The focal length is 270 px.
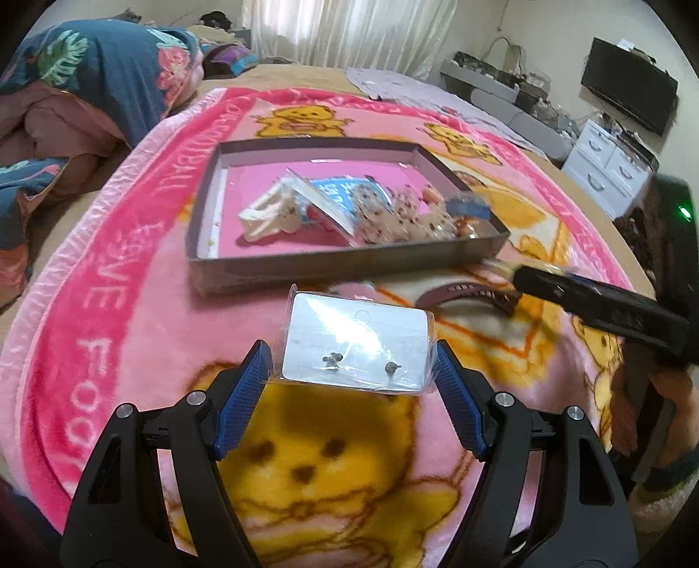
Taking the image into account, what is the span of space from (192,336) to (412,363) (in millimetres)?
148

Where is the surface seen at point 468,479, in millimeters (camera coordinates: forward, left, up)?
(125, -77, -129)

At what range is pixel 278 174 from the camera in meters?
0.317

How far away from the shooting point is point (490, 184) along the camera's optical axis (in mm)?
428

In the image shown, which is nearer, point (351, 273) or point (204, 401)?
point (204, 401)

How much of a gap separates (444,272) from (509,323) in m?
0.080

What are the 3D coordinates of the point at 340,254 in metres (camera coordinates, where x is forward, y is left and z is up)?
(0.192, 0.006, 0.017)

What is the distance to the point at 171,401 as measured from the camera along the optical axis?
0.428 feet

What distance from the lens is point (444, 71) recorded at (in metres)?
2.139

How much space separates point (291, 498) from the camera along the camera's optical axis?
0.107 metres

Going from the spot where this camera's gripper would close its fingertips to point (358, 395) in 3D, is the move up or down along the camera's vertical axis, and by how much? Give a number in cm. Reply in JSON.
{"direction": "down", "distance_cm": 3.8}

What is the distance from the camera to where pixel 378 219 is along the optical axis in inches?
9.30

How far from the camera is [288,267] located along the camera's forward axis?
187 mm

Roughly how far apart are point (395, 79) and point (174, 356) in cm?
163.2

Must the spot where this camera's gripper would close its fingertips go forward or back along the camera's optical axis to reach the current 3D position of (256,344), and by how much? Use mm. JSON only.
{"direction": "back", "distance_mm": 23}

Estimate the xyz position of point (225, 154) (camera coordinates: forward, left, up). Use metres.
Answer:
(0.306, 0.165, 0.166)

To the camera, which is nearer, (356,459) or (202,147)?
(356,459)

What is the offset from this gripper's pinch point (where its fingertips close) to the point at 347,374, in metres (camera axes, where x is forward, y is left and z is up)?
(-0.024, 0.001, -0.005)

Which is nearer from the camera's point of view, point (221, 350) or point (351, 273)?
point (221, 350)

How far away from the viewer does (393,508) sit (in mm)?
110

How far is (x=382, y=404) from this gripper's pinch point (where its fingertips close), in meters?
0.054

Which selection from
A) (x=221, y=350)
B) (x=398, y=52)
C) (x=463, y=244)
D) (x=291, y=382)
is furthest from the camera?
(x=398, y=52)

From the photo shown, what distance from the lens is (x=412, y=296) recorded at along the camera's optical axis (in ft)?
0.728

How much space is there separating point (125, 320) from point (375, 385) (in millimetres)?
195

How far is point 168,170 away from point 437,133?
0.587 metres

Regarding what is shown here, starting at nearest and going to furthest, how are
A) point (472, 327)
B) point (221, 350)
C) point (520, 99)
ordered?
point (221, 350)
point (472, 327)
point (520, 99)

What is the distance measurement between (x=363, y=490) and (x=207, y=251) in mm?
216
